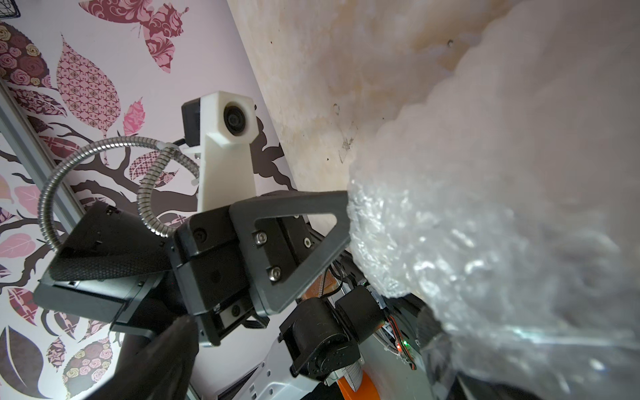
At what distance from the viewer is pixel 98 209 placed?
5.86 inches

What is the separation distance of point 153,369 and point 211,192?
0.099 metres

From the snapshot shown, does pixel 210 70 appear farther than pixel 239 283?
Yes

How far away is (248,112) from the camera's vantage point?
0.162 meters

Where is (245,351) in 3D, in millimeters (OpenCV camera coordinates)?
(-216, 404, 648)

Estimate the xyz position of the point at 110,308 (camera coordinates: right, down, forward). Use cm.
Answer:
(-15.0, 7.2, 15.8)

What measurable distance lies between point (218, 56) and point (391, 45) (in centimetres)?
50.7

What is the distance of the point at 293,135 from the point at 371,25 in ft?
0.941

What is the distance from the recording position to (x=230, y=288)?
0.425ft

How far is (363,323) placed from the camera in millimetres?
329

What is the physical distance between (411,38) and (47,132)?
653 millimetres

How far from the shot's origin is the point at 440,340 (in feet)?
0.259

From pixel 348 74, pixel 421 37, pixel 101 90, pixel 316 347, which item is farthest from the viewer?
pixel 101 90

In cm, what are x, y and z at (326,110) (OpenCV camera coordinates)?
(0.8, -11.0, 29.4)

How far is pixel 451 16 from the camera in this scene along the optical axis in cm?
12.9

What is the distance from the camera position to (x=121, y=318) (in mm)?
160

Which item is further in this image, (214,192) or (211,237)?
(214,192)

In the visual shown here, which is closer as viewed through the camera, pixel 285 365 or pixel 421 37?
pixel 421 37

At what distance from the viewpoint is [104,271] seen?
14.3 centimetres

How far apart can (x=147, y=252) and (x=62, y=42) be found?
0.552 meters

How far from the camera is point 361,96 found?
0.223 metres

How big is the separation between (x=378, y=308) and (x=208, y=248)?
0.959ft

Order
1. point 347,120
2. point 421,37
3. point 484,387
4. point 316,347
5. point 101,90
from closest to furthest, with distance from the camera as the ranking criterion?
point 484,387
point 421,37
point 347,120
point 316,347
point 101,90
